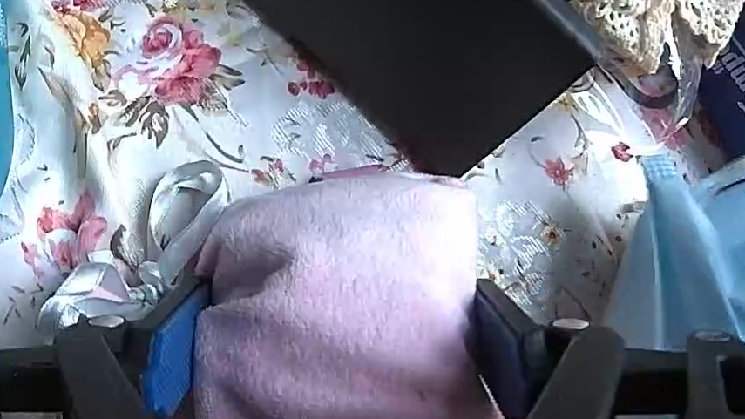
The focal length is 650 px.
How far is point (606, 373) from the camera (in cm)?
8.2
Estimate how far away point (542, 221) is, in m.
0.20
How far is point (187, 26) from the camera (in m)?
0.19
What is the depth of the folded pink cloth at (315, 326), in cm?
13.0
